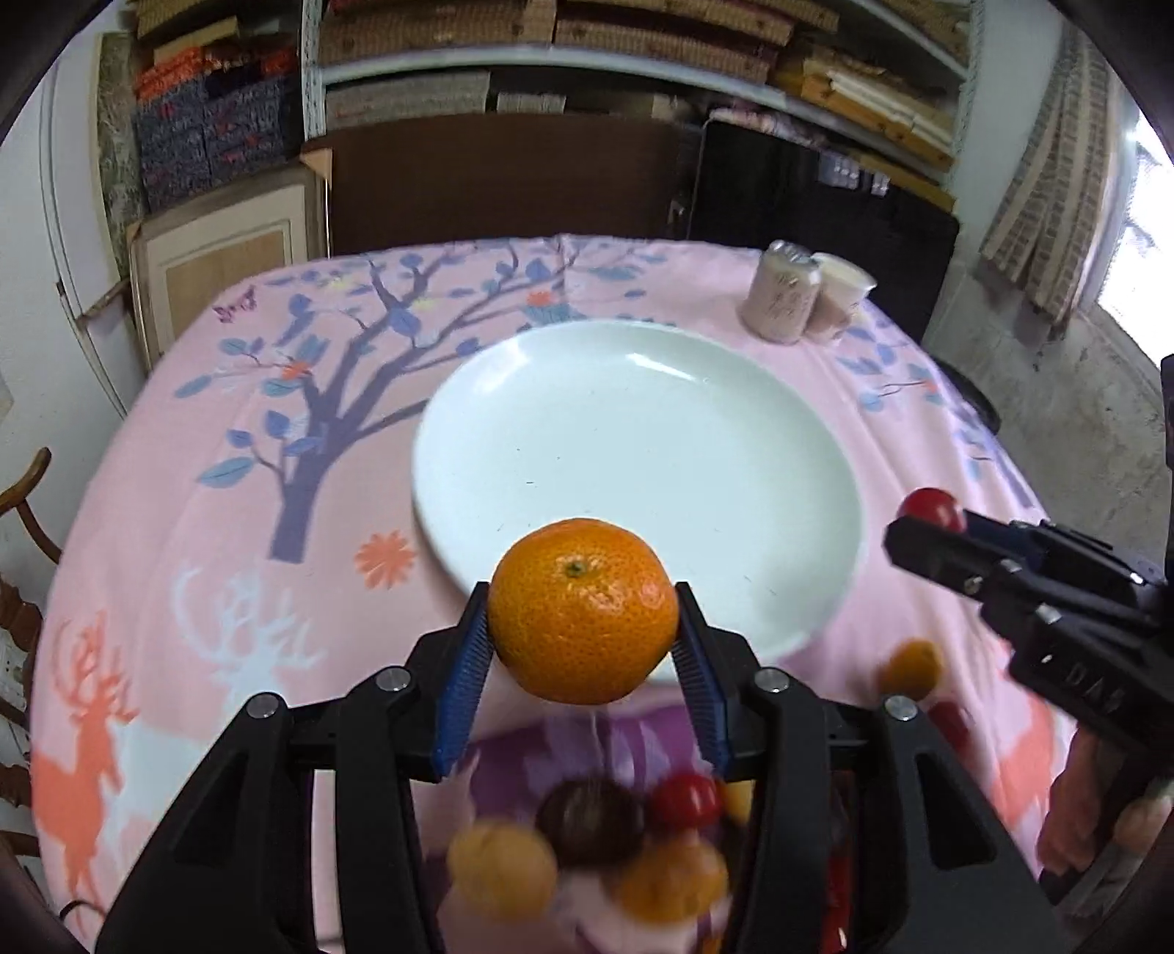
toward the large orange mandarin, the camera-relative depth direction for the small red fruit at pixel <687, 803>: closer
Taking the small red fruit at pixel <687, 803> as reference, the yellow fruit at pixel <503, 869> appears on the left side in the photo.
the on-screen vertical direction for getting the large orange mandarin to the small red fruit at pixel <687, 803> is down
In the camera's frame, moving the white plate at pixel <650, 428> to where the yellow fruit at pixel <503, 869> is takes 0.071 meters to the left, 0.162 meters down and 0.183 meters back.
